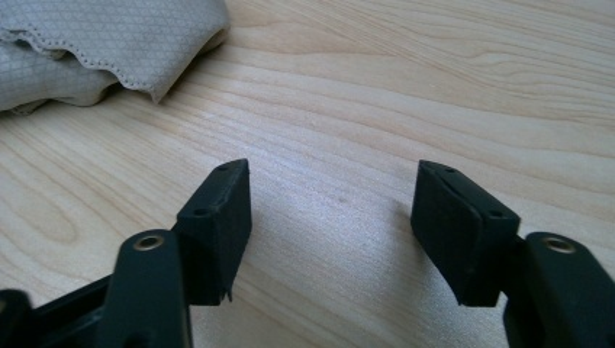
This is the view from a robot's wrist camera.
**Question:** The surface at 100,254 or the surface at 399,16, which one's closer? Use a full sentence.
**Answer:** Comparing the surface at 399,16 with the surface at 100,254, the nearer to the camera is the surface at 100,254.

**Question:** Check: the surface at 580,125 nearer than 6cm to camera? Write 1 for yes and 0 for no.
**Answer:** 0

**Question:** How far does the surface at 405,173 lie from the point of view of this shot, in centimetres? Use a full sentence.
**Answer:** The distance between the lens and the surface at 405,173 is 11.6cm.

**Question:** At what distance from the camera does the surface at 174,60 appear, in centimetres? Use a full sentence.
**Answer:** The camera is separated from the surface at 174,60 by 12.1cm.

